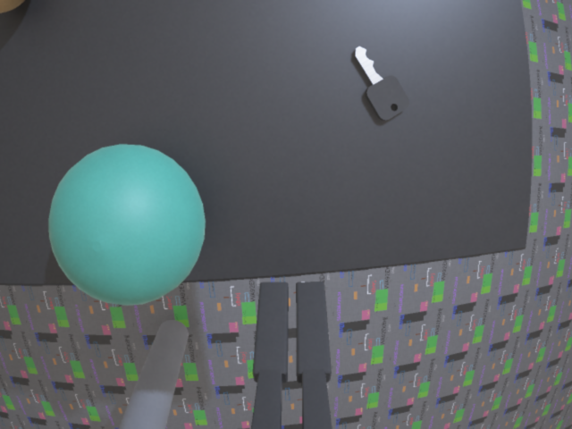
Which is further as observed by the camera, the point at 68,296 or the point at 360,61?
the point at 68,296

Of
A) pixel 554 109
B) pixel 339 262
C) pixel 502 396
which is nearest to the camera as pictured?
pixel 339 262

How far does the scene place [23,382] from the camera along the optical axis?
98.1cm

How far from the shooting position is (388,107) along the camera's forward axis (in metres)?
0.175

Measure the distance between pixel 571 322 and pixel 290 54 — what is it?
5.629 ft

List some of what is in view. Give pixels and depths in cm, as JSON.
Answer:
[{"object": "key", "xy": [382, 89], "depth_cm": 17.3}, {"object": "ball", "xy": [126, 224], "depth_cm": 11.2}]

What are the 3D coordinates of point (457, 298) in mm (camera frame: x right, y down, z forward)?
(565, 278, 1090)

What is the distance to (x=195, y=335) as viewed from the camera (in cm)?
101.0

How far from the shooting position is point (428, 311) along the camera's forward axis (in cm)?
108.4

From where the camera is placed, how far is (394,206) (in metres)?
0.189

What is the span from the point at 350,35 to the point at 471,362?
134.7 cm

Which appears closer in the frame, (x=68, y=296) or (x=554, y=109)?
(x=68, y=296)

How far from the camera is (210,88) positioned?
6.57 inches

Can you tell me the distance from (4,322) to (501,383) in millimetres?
1892

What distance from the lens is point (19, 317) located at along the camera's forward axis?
93.7cm

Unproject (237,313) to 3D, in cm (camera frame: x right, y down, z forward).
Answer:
(-13.9, 28.3, 101.0)

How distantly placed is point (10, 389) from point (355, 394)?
4.192ft

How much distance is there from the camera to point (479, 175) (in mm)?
191
